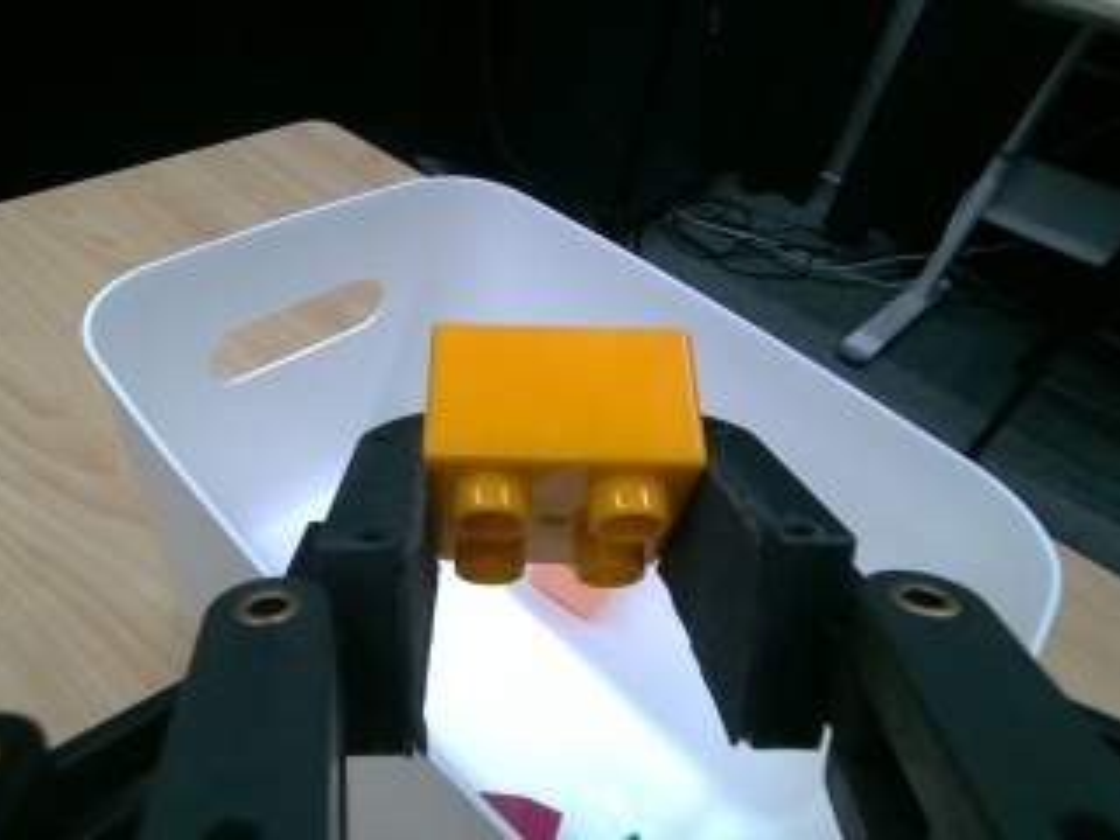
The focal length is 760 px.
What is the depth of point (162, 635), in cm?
31.1
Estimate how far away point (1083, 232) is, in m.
1.620
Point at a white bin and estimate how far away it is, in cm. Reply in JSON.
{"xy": [575, 726], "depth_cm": 30.5}
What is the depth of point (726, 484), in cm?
8.2
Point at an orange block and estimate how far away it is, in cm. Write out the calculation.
Position in the image: (565, 442)
Edges: (425, 456), (705, 456)
Size in the image = 705 − 425 = 280 px
Real size ≈ 3.2 cm
Depth = focal length × real size / size in the image = 760 × 3.2 / 280 = 8.7 cm
